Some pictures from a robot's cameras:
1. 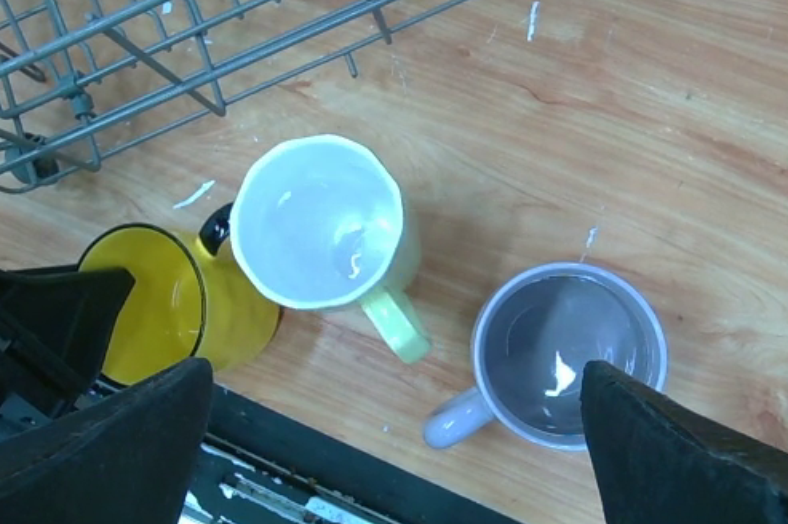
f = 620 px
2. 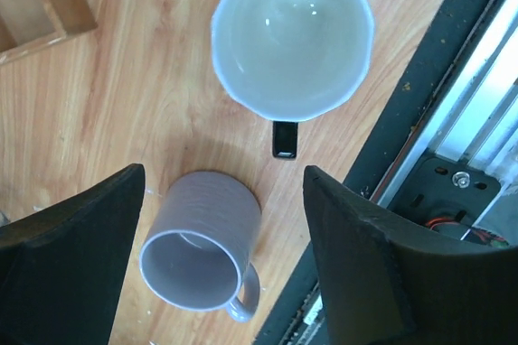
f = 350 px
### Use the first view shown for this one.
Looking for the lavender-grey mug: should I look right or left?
right

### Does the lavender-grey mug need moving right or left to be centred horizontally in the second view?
right

